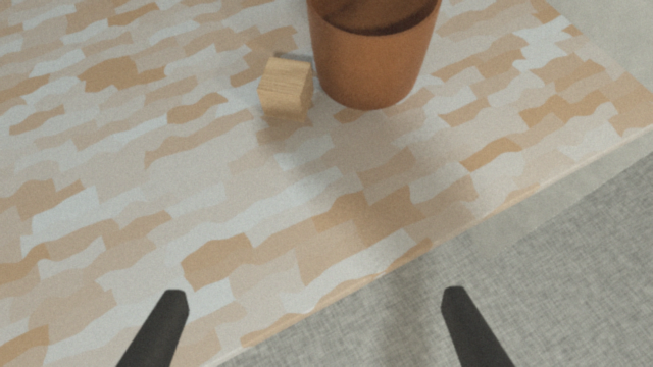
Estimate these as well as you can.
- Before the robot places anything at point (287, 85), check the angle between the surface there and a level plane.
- 0 deg
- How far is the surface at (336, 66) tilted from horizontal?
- 88 deg
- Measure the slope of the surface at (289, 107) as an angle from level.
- 90 deg
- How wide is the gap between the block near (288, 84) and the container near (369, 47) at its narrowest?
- 0.3 inches
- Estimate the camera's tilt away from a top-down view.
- 25 deg
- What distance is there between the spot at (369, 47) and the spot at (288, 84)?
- 3.9 inches
